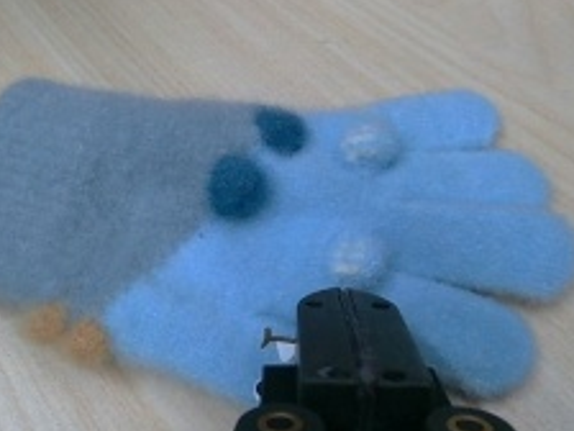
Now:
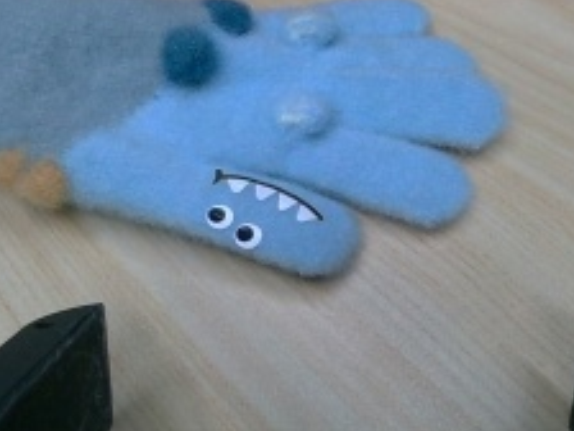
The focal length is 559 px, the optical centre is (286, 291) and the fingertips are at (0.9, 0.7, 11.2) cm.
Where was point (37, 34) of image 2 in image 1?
[76, 159]
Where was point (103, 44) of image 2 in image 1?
[146, 169]
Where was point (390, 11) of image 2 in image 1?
[458, 114]
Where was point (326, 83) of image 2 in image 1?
[385, 219]
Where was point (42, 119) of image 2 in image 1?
[83, 266]
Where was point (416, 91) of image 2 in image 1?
[484, 231]
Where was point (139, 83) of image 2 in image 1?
[183, 216]
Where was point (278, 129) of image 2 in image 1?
[331, 279]
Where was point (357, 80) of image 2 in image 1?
[419, 216]
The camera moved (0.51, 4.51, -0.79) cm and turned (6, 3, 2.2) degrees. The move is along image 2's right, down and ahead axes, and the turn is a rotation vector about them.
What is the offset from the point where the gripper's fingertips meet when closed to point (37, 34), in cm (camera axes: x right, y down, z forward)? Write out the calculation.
Same point in image 1: (76, 159)
Lens distortion: small
Without the rotation = (76, 159) rotated by (-6, -3, -2.2) degrees = (42, 226)
Parallax in y = 226 - 34 = 192 px
Pixels from centre = 226 - 291 = -65 px
Depth = (focal length × move down - pixels from centre × move ahead) / parallax = (559 × 4.51 - (-65) × (-0.79)) / 192 = (2521.09 - 51.35) / 192 = 2469.74 / 192 = 12.9 cm
Right of the camera = (x - centre x) × depth / focal length = (37 - 286) × 12.9 / 559 = -5.7 cm
Down from the camera = (y - centre y) × depth / focal length = (34 - 291) × 12.9 / 559 = -5.9 cm
From the fingertips = (right, down, depth) - fingertips = (-5.7, -5.9, 12.9) - (0.9, 0.7, 11.2) = (-6.6, -6.6, 1.7) cm
Would the fingertips close on that exact spot? no
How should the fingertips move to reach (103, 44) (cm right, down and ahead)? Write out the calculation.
Same point in image 1: (146, 169)
Lens distortion: small
Without the rotation = (146, 169) rotated by (-6, -3, -2.2) degrees = (114, 234)
Parallax in y = 234 - 44 = 190 px
Pixels from centre = 234 - 291 = -57 px
Depth = (focal length × move down - pixels from centre × move ahead) / parallax = (559 × 4.51 - (-57) × (-0.79)) / 190 = (2521.09 - 45.03) / 190 = 2476.06 / 190 = 13.0 cm
Right of the camera = (x - centre x) × depth / focal length = (103 - 286) × 13.0 / 559 = -4.3 cm
Down from the camera = (y - centre y) × depth / focal length = (44 - 291) × 13.0 / 559 = -5.7 cm
From the fingertips = (right, down, depth) - fingertips = (-4.3, -5.7, 13.0) - (0.9, 0.7, 11.2) = (-5.2, -6.4, 1.8) cm
Would the fingertips close on that exact spot? no
